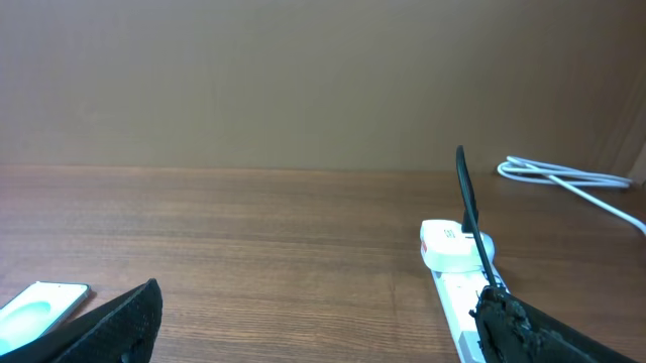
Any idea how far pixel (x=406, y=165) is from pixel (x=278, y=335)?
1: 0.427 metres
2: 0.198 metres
1
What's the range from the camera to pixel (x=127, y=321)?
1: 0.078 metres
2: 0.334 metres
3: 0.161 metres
1
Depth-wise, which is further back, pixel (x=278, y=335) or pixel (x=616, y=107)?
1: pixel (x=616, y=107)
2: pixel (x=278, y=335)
1
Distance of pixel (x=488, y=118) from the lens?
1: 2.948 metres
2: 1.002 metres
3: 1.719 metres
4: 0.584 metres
4
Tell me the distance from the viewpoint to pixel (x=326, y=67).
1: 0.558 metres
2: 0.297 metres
1
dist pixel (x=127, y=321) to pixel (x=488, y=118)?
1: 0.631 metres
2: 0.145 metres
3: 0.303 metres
1
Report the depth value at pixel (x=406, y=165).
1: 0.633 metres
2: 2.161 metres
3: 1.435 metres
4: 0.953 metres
1
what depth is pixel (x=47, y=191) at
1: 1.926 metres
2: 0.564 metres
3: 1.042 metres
2
